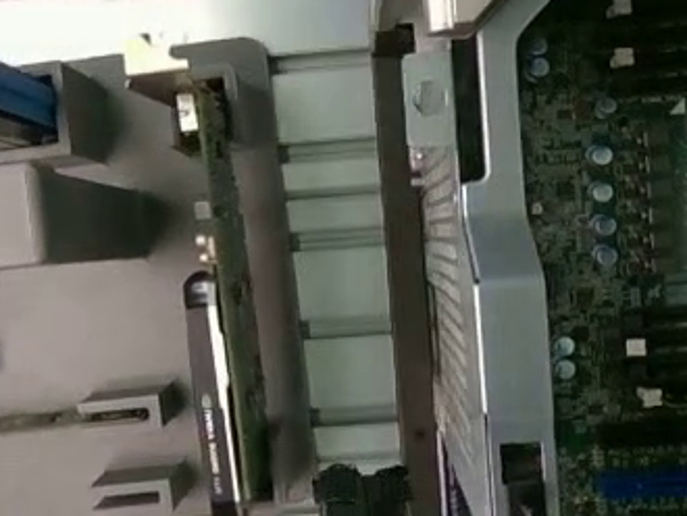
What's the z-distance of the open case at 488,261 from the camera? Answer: approximately 20.1 cm
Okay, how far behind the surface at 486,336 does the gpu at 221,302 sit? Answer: approximately 8.8 cm
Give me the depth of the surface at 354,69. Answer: approximately 36.6 cm
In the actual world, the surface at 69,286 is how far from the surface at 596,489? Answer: approximately 24.6 cm
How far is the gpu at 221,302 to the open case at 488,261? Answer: approximately 11.5 cm
